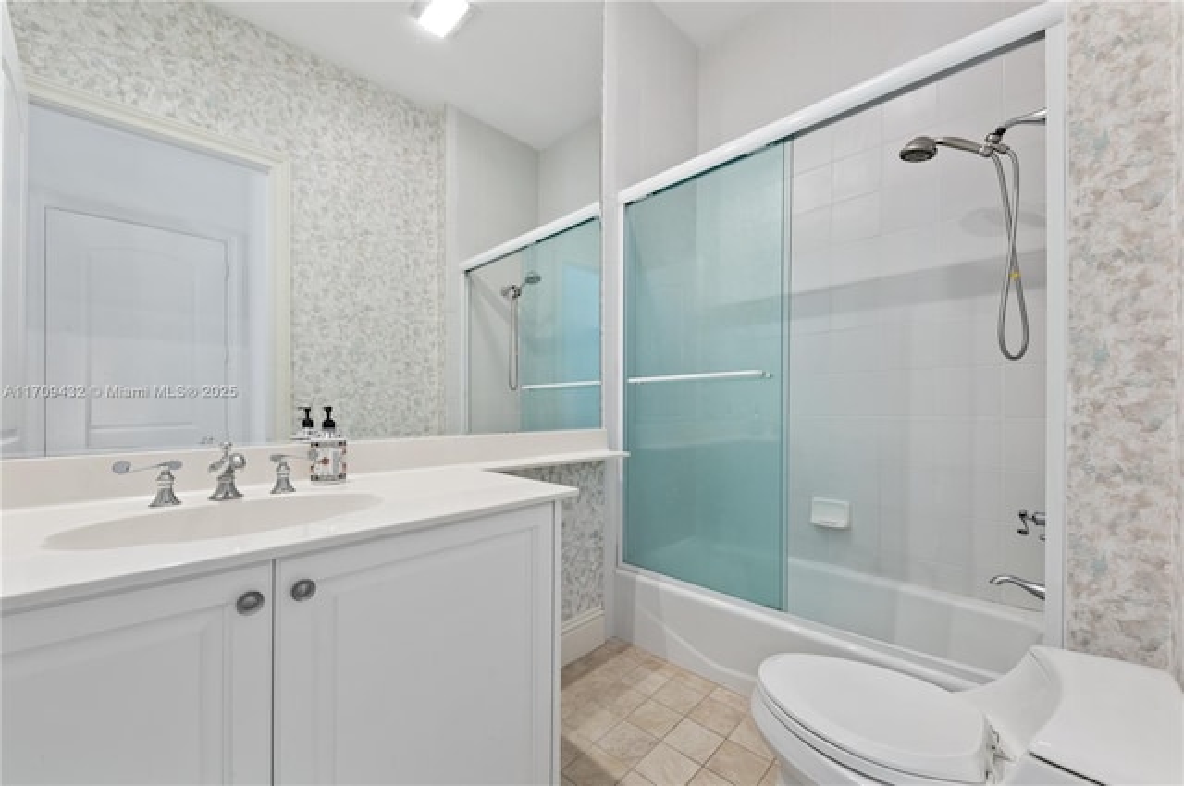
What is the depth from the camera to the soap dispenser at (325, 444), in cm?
109.0
